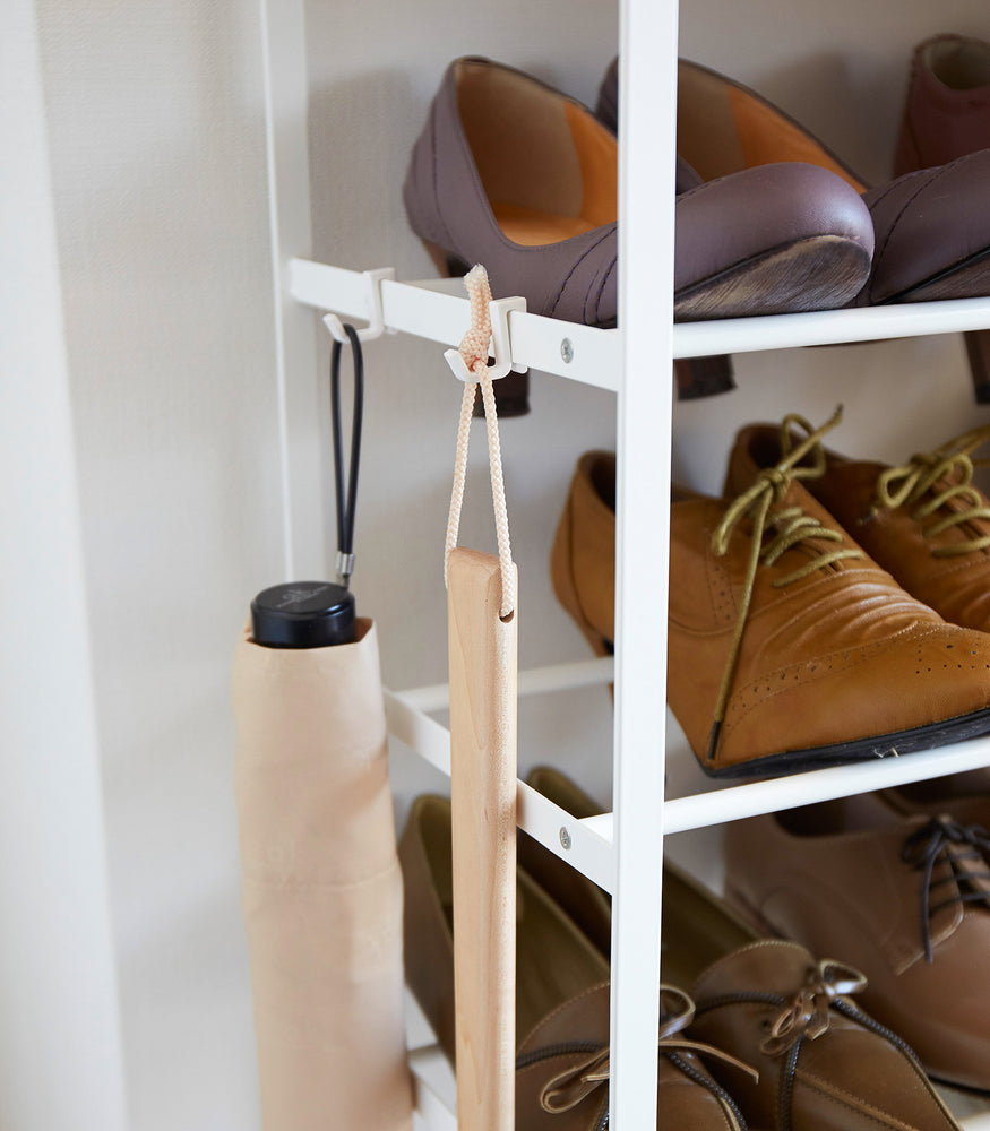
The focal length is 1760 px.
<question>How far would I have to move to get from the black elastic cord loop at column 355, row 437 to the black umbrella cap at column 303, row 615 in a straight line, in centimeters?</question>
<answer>Looks like 8.9 centimeters.</answer>
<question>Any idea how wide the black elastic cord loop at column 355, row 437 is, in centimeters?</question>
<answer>1.2 centimeters</answer>
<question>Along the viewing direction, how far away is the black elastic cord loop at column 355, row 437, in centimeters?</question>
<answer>Its depth is about 74.6 centimeters.</answer>
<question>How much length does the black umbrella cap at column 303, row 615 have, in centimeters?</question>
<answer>Around 4.2 centimeters long.</answer>
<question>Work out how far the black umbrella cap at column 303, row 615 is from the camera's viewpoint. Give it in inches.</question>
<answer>Roughly 27.5 inches.</answer>
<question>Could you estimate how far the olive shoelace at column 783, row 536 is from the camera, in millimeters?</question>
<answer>I'd estimate 742 millimeters.</answer>
